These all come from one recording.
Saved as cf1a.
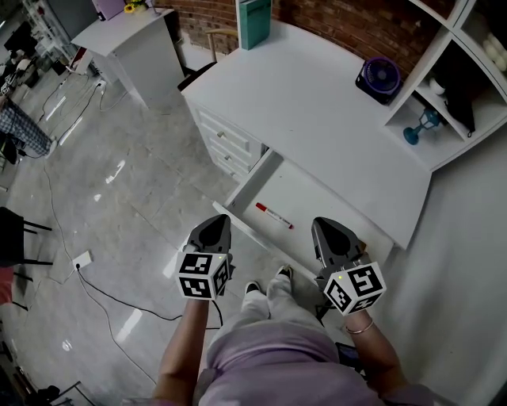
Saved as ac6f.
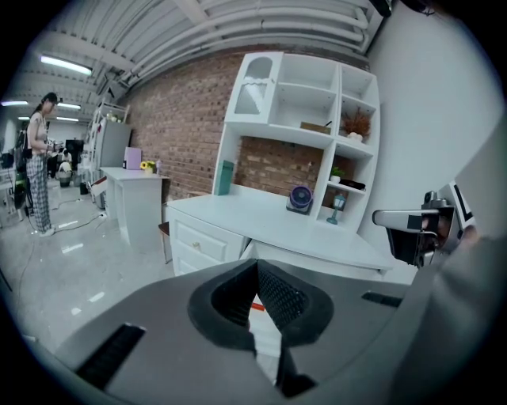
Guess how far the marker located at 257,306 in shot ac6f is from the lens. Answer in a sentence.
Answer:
In camera coordinates, the marker located at 257,306 in shot ac6f has a depth of 10.1 inches.
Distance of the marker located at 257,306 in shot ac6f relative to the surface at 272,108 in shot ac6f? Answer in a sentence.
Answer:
Taking depth into account, the surface at 272,108 in shot ac6f and the marker located at 257,306 in shot ac6f are 38.2 inches apart.
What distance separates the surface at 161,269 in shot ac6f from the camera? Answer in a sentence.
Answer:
Looking through the camera, the surface at 161,269 in shot ac6f is about 32.9 inches away.
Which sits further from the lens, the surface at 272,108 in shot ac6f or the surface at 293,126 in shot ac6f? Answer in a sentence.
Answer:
For the surface at 293,126 in shot ac6f versus the surface at 272,108 in shot ac6f, the deeper object is the surface at 293,126 in shot ac6f.
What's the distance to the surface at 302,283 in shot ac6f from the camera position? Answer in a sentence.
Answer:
The surface at 302,283 in shot ac6f lies at roughly 2.5 inches from the camera.
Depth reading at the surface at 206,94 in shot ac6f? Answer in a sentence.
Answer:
The camera is separated from the surface at 206,94 in shot ac6f by 39.6 inches.
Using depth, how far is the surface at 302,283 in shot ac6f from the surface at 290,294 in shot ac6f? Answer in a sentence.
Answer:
The 3D distance between the surface at 302,283 in shot ac6f and the surface at 290,294 in shot ac6f comes to 0.4 inches.
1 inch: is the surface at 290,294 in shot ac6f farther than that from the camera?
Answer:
yes
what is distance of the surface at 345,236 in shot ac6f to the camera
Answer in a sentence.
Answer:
The surface at 345,236 in shot ac6f lies at roughly 20.5 inches from the camera.
